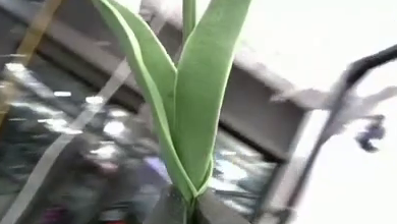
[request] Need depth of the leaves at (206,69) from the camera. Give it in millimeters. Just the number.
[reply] 105
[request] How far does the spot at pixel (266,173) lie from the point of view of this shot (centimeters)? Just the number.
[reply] 396.5
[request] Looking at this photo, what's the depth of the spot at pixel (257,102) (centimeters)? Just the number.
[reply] 379.5
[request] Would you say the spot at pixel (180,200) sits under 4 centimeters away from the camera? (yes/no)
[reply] no
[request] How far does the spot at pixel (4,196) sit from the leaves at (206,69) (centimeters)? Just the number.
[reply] 355.2
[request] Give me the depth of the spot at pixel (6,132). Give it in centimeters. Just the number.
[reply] 311.0
